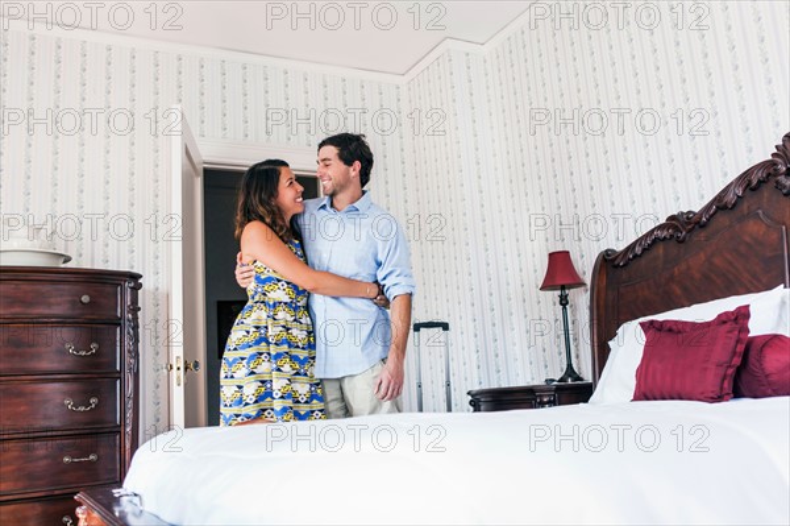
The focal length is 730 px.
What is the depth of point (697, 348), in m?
2.141
